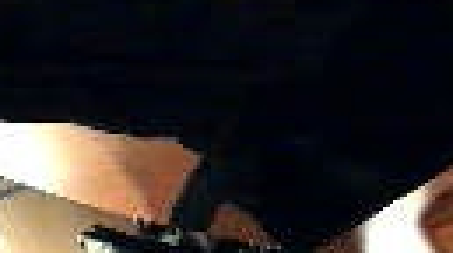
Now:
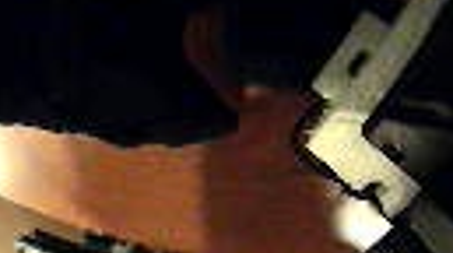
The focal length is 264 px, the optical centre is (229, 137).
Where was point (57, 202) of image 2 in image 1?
[114, 200]
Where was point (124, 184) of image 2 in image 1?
[172, 183]
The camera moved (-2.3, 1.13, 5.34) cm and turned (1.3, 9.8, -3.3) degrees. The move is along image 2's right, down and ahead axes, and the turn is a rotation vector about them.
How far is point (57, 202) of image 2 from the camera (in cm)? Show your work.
In image 1: (114, 200)
Lens distortion: too large to triangulate
Depth by eye ≈ 22.7 cm
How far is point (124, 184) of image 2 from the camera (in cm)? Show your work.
In image 1: (172, 183)
Lens distortion: too large to triangulate
Depth by eye ≈ 18.9 cm
